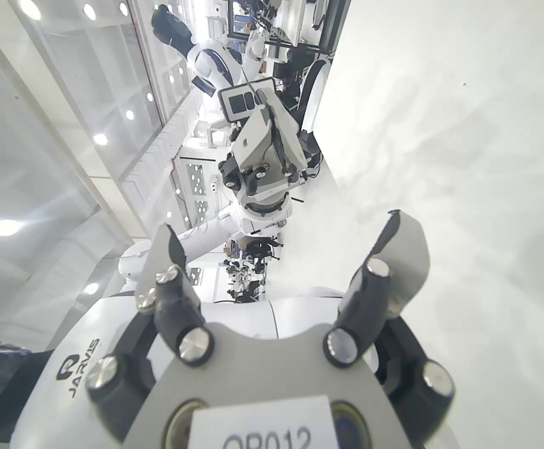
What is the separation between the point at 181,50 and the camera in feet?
4.395

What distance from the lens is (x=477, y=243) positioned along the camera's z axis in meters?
0.146

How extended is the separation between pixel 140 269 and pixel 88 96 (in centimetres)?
508.8

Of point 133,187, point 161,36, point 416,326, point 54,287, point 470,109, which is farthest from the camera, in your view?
point 133,187

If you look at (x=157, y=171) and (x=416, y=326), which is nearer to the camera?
(x=416, y=326)

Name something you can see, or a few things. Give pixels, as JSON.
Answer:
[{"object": "zip tie", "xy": [250, 87]}]

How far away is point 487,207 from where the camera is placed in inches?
5.57

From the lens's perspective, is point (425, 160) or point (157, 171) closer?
point (425, 160)

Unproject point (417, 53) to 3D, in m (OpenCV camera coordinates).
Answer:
(0.154, -0.172, 0.205)

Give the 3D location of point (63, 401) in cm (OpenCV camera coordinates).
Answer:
(-30.9, 27.4, 26.8)

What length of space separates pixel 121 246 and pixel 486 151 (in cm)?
646.0

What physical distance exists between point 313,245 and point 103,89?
16.862ft

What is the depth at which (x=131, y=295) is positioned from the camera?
412 mm

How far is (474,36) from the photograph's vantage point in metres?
0.153

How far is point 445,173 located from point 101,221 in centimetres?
585.9

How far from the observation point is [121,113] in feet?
14.183

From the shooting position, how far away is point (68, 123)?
10.863 ft

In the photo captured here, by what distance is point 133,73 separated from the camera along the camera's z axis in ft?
14.591
